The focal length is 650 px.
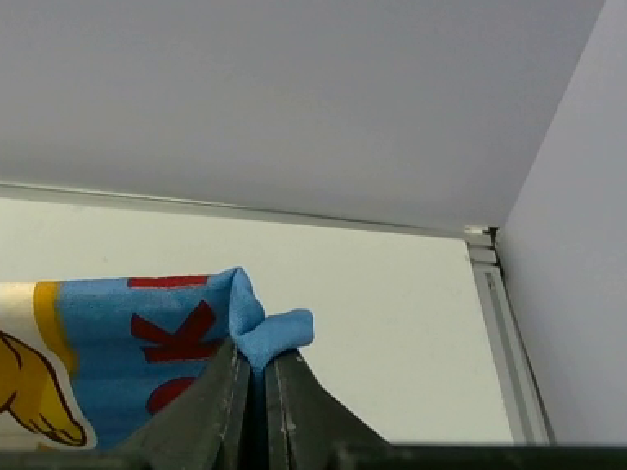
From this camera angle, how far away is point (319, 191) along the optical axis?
0.827 meters

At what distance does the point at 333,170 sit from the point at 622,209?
0.329 m

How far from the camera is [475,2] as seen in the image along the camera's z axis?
65.2 cm

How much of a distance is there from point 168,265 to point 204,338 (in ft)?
2.006

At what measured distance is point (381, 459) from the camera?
39mm

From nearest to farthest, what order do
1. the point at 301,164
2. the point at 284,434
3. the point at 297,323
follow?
the point at 284,434, the point at 297,323, the point at 301,164

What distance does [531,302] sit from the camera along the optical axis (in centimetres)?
76.0

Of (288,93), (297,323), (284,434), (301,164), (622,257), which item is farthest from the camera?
(301,164)

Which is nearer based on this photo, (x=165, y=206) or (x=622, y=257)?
(x=622, y=257)

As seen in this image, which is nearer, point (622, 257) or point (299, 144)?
point (622, 257)

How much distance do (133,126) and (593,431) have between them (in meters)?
0.586

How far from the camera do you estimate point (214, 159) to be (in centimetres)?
79.1

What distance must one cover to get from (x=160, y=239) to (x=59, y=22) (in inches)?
10.41

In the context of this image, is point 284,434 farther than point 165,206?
No

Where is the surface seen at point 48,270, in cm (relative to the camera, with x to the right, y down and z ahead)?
(-29.9, 4.0, 70.2)

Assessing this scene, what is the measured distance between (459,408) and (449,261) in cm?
20.9

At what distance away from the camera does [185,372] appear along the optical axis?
0.142 metres

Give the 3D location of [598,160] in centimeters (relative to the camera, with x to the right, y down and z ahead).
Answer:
(27.3, -7.1, 64.6)

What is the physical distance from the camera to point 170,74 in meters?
0.706

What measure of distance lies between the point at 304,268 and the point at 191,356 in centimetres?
61.8

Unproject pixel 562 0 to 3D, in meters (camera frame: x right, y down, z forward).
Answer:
(0.241, -0.227, 0.651)

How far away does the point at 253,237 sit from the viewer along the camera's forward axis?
0.784 metres

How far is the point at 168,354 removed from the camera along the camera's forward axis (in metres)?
0.139
